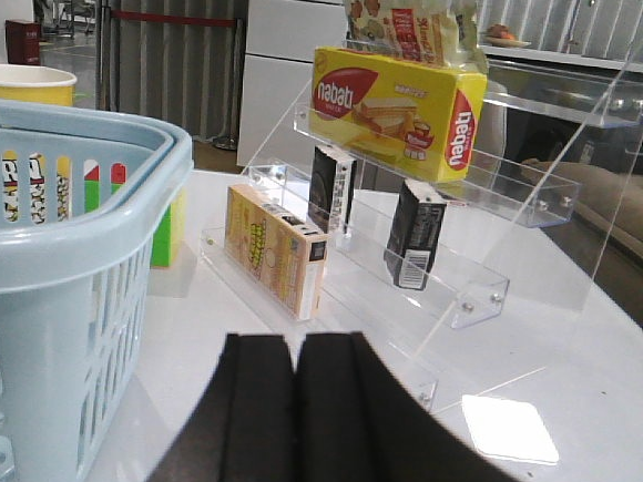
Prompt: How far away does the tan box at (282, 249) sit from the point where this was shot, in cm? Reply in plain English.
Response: The range from the camera to the tan box at (282, 249) is 50.4 cm.

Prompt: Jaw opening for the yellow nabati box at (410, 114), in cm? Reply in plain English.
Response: The yellow nabati box at (410, 114) has a width of 9.2 cm.

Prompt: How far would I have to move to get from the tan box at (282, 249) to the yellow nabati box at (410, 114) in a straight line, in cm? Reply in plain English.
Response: Going straight from the tan box at (282, 249) to the yellow nabati box at (410, 114) covers 16.5 cm.

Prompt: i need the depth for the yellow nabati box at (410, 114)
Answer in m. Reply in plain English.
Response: The yellow nabati box at (410, 114) has a depth from the camera of 0.473 m.

